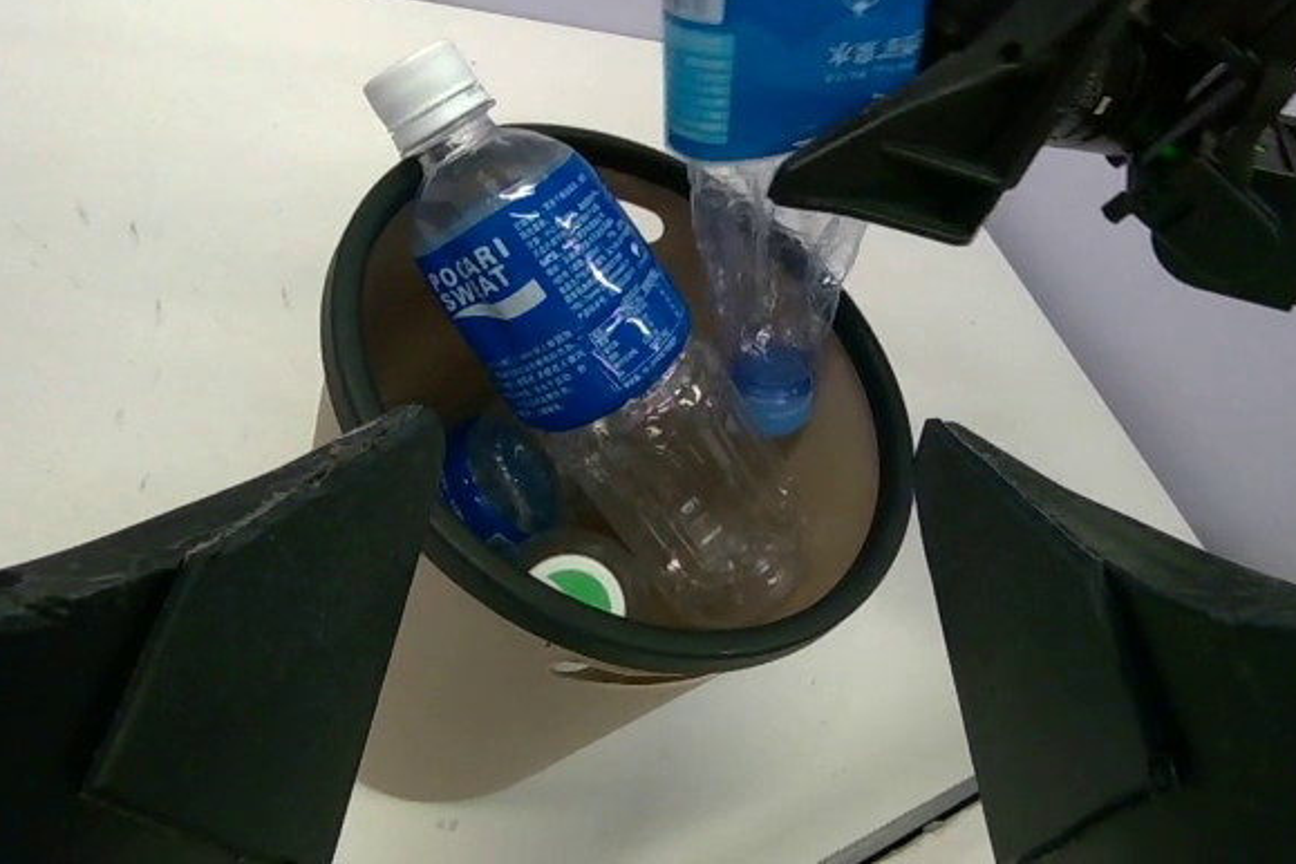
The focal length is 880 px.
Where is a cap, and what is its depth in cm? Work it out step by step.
Location: (428, 90)
Edge pixels: (382, 119), (471, 68)
Apparent size = √((471 − 382)² + (119 − 68)²) = 103 px
True size ≈ 2.9 cm
Distance = focal length × true size / apparent size = 880 × 2.9 / 103 = 24.8 cm
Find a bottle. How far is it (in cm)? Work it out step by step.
Location: (533, 258)
Edge pixels: (500, 393), (670, 280)
Apparent size = √((670 − 500)² + (393 − 280)²) = 204 px
True size ≈ 6.3 cm
Distance = focal length × true size / apparent size = 880 × 6.3 / 204 = 27.2 cm
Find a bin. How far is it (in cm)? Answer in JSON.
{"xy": [509, 674], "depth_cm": 25.0}
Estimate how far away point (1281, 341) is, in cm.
78.7
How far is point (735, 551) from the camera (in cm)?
28.7
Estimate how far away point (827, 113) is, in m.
0.261
